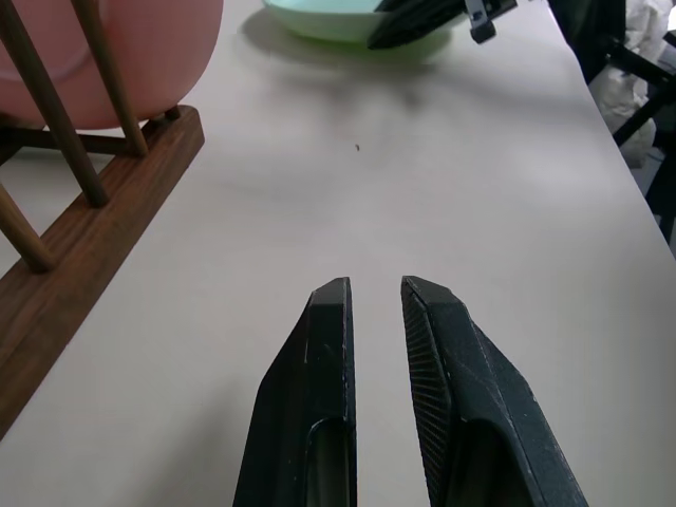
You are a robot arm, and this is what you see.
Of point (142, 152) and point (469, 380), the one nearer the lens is point (469, 380).
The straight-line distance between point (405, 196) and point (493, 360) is 15.8 cm.
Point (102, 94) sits 18.6 cm from the camera.
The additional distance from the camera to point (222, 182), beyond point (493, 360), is 15.7 cm.
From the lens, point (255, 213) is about 20.7 cm away.
